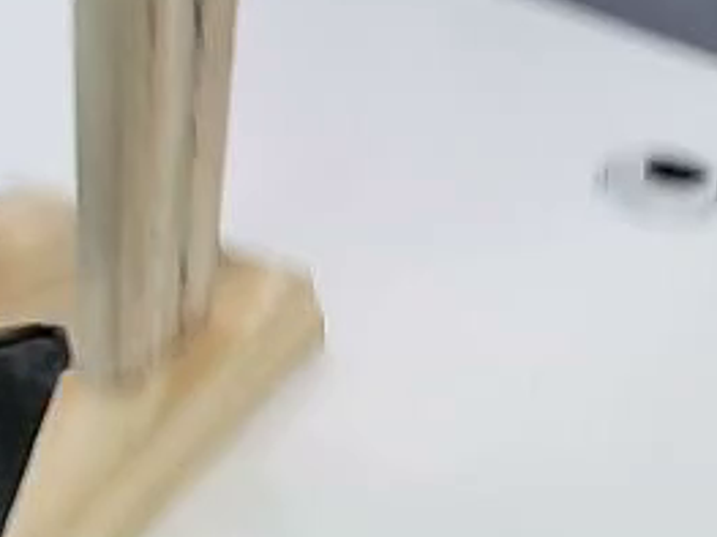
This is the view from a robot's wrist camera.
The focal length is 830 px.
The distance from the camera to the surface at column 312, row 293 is 11 inches.
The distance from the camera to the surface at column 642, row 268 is 12 inches.
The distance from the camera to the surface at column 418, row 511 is 9 inches.
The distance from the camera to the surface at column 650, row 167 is 14 inches.
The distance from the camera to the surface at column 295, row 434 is 10 inches.
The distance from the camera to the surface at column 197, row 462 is 9 inches.
